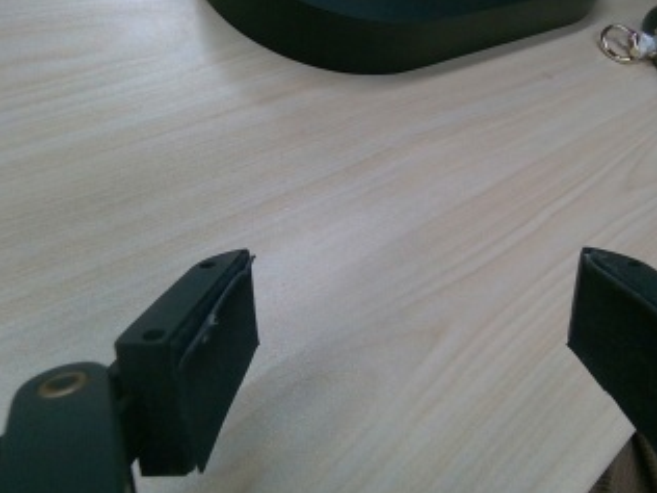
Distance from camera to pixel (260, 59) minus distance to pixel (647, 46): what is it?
My estimate is -66 mm.

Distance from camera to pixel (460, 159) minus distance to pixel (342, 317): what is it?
My estimate is 49 mm.

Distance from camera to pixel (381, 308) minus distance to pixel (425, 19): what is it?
My estimate is -43 mm.

